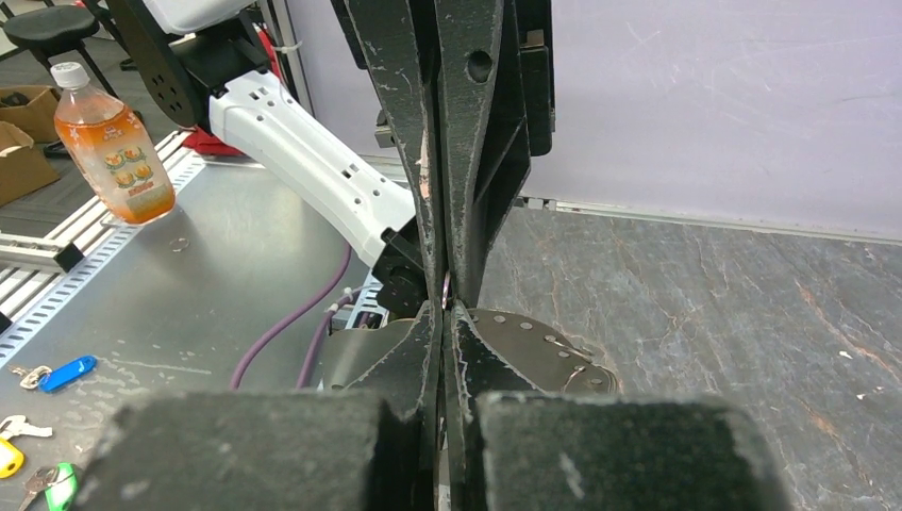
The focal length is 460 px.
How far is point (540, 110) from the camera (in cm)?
17.8
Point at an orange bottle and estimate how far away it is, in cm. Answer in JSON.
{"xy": [101, 130], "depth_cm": 52.9}
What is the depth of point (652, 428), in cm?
3.2
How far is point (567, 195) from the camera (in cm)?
71.2
